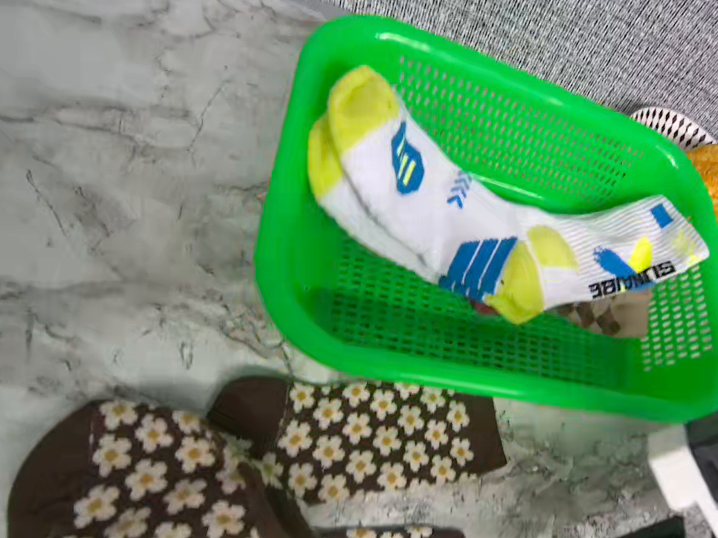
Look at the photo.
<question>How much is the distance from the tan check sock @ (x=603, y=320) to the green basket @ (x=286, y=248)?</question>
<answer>299 millimeters</answer>
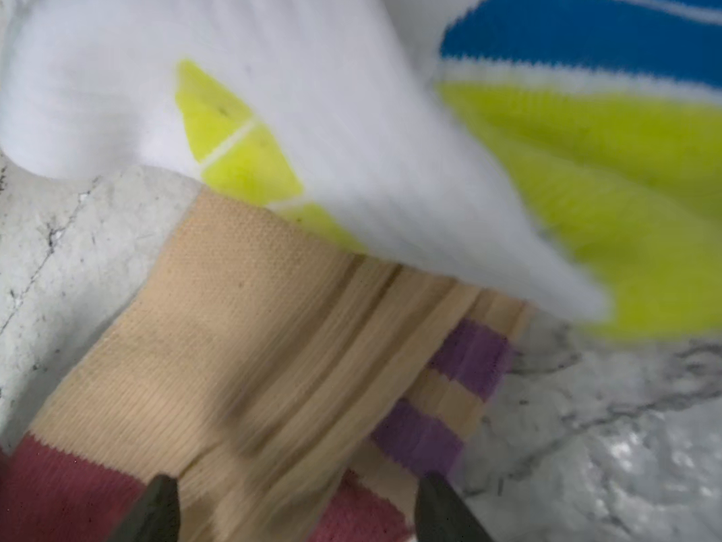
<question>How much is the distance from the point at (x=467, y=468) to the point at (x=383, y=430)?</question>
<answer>23 millimeters</answer>
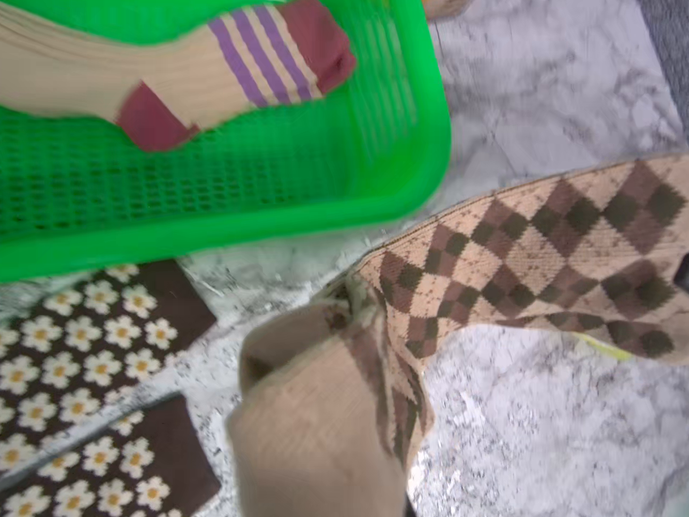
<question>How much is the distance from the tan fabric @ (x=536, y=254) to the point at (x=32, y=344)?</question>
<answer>297 millimeters</answer>
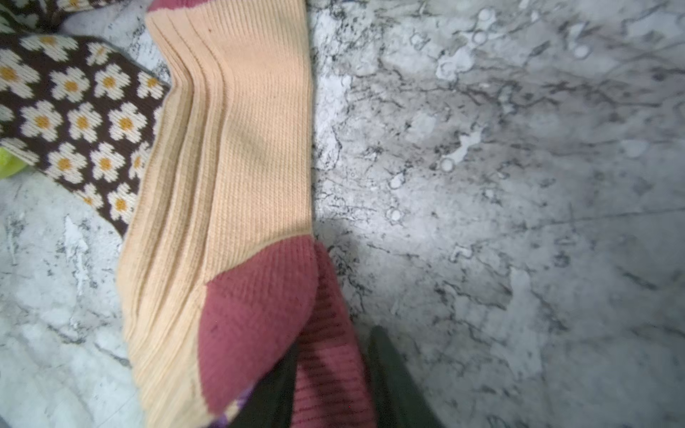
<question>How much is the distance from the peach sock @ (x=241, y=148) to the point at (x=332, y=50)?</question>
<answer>59 millimeters</answer>
